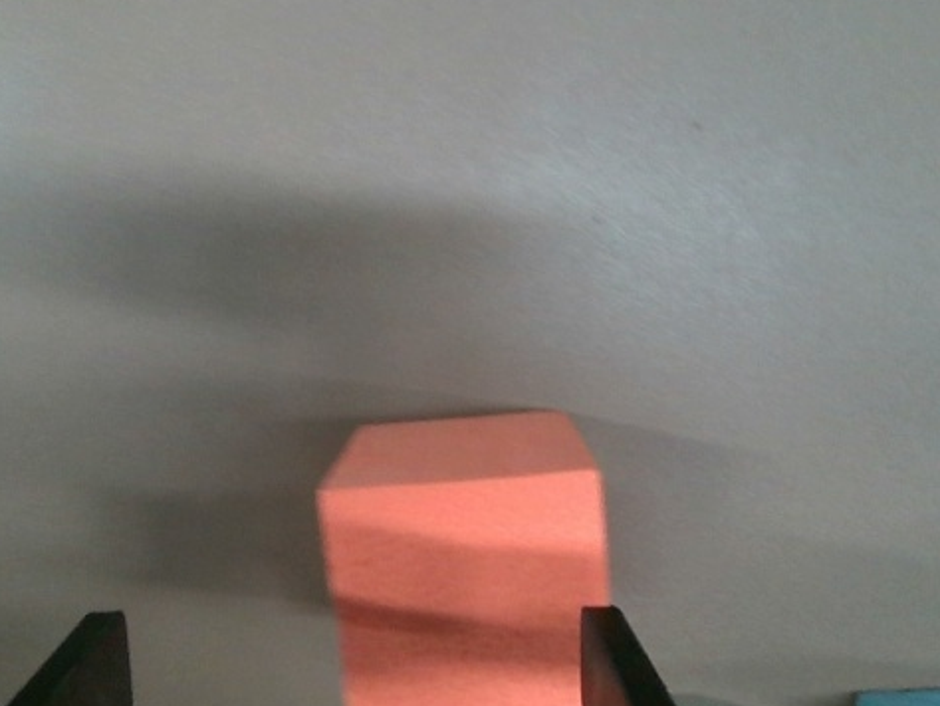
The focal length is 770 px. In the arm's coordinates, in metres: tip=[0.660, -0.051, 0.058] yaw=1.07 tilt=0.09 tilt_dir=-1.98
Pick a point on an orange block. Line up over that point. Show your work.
Orange block: at (463, 524)
Spot straight below the gripper: (357, 614)
Gap right in the image ≈ 0.022 m
Gap up in the image ≈ 0.021 m
Image right, in the arm's axes = (cos(yaw), sin(yaw)) = (cos(1.07), sin(1.07)) = (0.480, 0.877)
Image up, in the arm's axes = (-sin(yaw), cos(yaw)) = (-0.877, 0.480)
Move = gap right · image right + gap up · image up = 0.022 · (0.480, 0.877) + 0.021 · (-0.877, 0.480) = (-0.008, 0.029) m
New position = tip + move = (0.660, -0.051) + (-0.008, 0.029) = (0.652, -0.022) m
Distance to move = √((-0.008)² + 0.029²) = 0.030 m
Lined up to begin with (within 0.02 m)? 0.030 ≥ 0.02, so no
